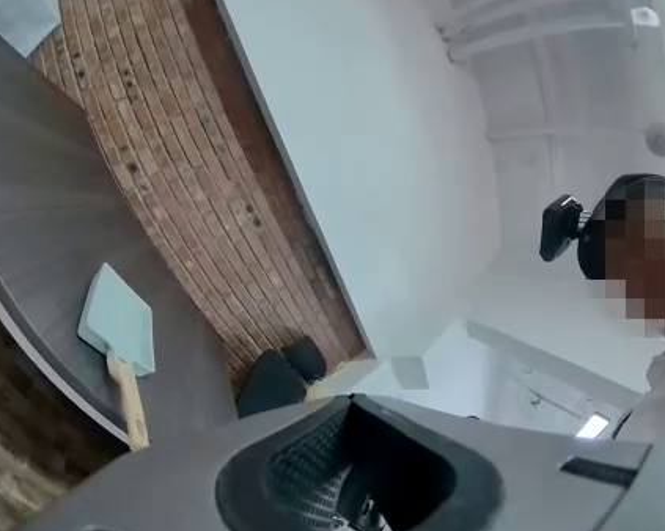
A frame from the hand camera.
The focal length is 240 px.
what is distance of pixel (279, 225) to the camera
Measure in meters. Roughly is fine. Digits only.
1.1
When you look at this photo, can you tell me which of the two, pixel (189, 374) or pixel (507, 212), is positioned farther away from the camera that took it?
pixel (507, 212)
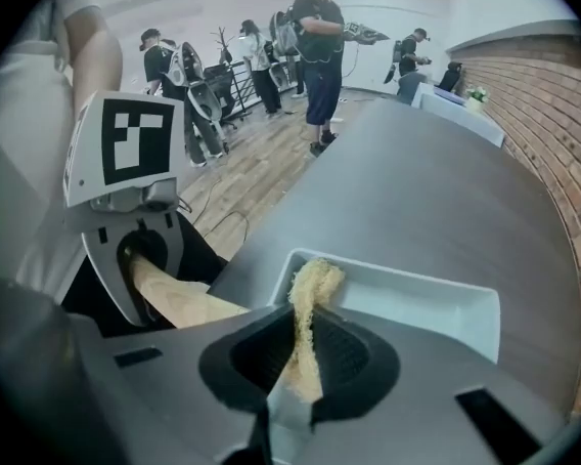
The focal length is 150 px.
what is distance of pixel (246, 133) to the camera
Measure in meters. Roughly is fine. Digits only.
2.0
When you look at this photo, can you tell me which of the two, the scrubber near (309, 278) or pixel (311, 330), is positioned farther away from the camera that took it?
scrubber near (309, 278)
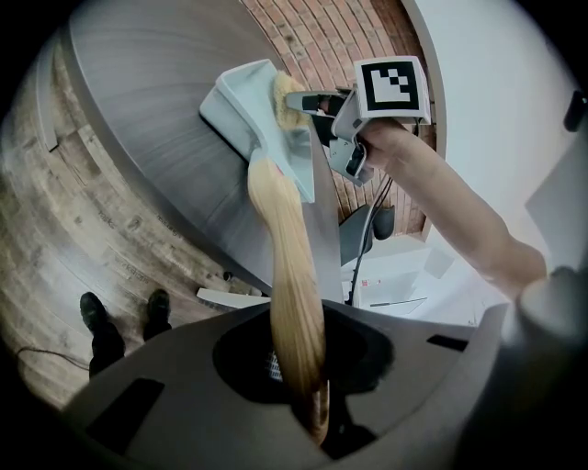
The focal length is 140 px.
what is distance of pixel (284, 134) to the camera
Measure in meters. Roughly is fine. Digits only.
0.2
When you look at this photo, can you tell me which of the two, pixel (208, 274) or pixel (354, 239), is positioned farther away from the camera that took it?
pixel (354, 239)
